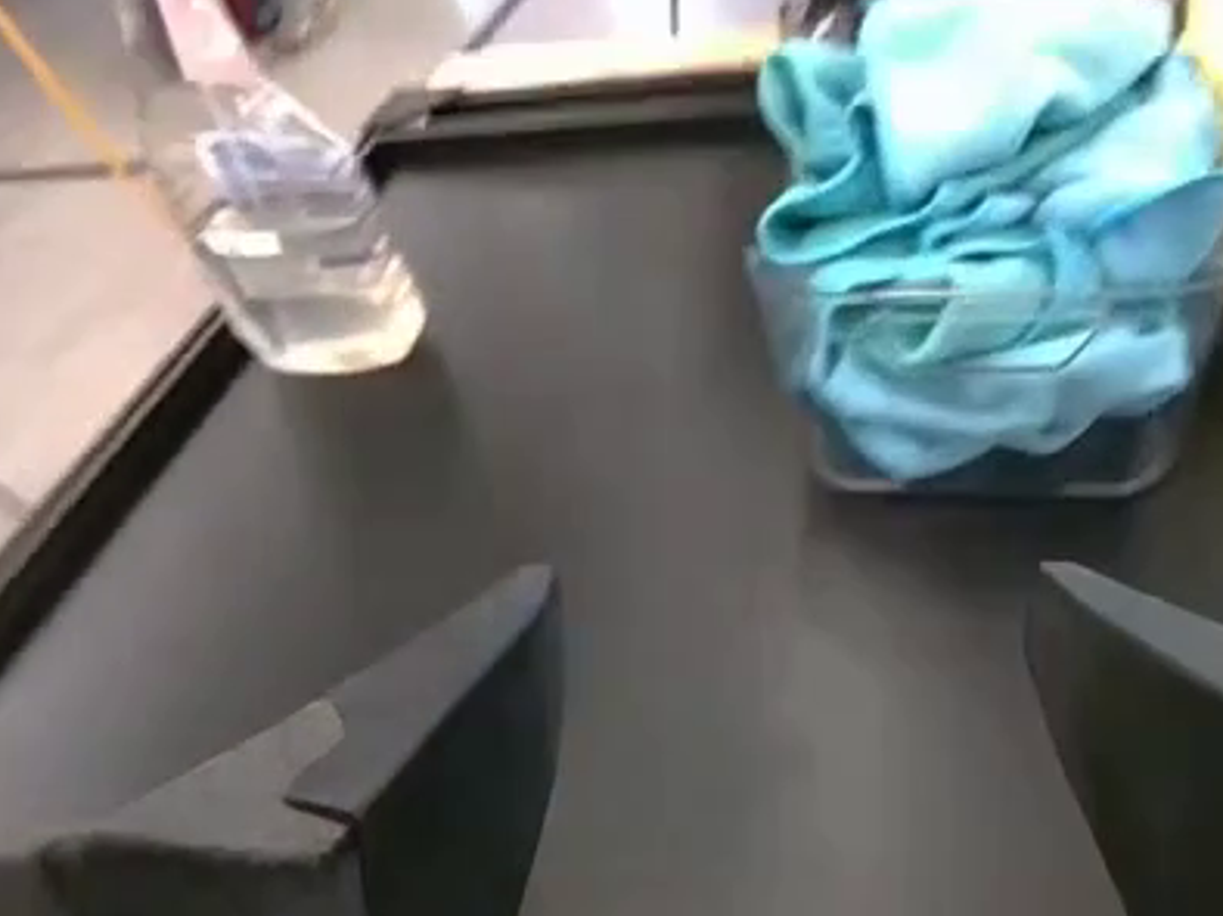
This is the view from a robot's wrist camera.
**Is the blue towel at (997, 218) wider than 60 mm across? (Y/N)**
Y

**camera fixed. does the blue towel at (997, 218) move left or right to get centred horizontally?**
Left

